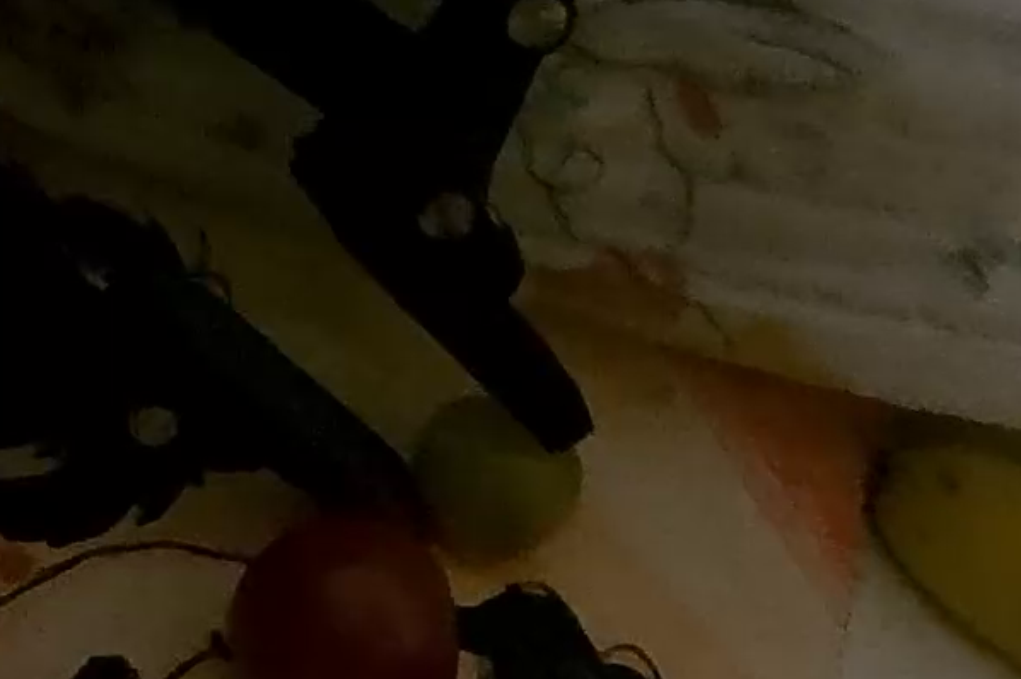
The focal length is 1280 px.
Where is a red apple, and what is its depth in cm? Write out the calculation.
Pixel: (345, 632)
Endpoints: (222, 642), (460, 642)
Apparent span = 460 - 222 = 238 px
Real span ≈ 3.2 cm
Depth = focal length · real span / apparent span = 1280 · 3.2 / 238 = 17.2 cm
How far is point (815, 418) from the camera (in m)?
0.21
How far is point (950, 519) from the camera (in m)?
0.19
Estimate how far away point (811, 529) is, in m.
0.20
